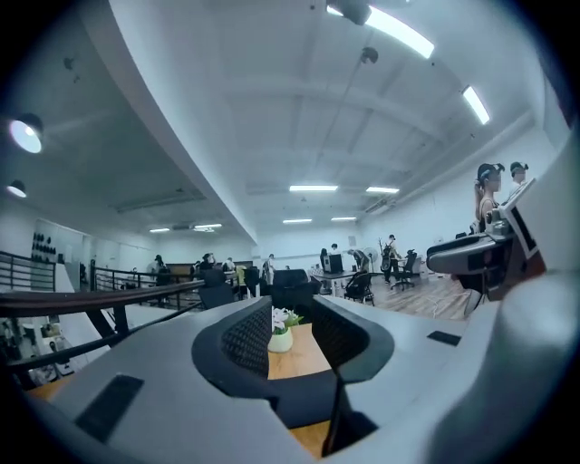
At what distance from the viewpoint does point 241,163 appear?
331.4 centimetres

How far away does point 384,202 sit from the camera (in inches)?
177.54

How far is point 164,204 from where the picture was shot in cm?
348.3

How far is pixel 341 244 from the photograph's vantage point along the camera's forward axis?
18.363 ft

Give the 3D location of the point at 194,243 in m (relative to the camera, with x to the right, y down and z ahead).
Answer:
(-3.836, 0.586, 4.797)

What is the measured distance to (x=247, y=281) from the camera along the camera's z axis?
7.082 feet

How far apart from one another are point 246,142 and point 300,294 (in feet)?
10.548

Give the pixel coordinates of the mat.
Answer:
(303,399)

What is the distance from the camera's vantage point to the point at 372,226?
5.320 meters

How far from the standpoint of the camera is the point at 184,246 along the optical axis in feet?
15.085

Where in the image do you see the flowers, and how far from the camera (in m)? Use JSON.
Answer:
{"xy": [280, 330], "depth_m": 0.508}

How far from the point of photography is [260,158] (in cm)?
324.7

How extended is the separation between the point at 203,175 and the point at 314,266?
4.939 meters

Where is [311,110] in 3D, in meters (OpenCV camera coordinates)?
(0.410, -2.324, 2.157)

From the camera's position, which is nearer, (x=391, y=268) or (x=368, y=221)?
(x=391, y=268)

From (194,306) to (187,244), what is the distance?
188.12 inches

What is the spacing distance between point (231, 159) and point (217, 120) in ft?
2.983

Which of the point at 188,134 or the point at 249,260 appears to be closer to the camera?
the point at 188,134

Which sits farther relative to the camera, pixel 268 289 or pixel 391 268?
pixel 391 268
